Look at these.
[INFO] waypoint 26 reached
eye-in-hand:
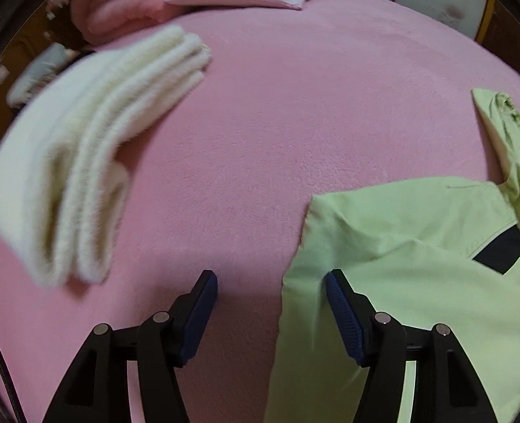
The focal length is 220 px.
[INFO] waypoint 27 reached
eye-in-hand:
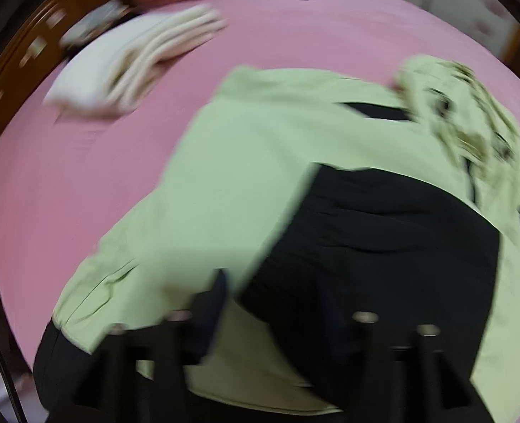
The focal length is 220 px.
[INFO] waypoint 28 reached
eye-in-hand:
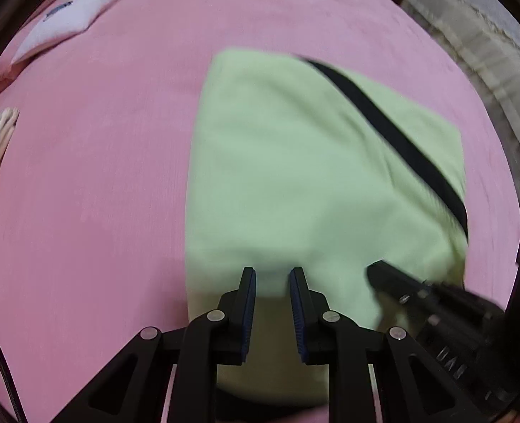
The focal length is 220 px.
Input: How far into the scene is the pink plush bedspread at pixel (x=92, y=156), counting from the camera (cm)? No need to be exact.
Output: 16 cm
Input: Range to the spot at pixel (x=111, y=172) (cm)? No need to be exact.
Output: 15 cm
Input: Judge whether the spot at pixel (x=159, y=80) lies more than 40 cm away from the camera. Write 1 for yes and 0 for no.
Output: 0
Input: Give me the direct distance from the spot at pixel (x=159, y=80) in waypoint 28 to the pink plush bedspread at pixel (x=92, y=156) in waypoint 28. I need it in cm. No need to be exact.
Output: 10 cm
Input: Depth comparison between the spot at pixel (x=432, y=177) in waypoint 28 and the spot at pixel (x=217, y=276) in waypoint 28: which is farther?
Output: the spot at pixel (x=432, y=177) in waypoint 28
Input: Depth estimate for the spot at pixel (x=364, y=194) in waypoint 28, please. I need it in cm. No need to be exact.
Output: 14 cm
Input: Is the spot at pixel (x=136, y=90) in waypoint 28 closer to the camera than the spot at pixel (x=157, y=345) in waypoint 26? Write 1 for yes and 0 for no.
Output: 0
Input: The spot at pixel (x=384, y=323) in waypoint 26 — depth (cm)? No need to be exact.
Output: 7 cm
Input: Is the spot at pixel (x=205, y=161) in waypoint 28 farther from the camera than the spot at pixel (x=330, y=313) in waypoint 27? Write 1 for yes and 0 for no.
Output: 1
